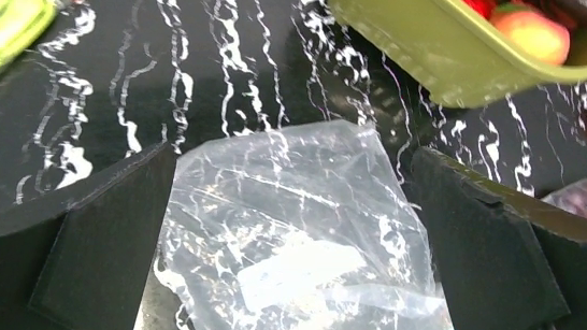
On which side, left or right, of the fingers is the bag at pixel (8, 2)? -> left
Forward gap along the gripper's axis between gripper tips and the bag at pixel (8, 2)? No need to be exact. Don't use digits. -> two hundred fifty millimetres
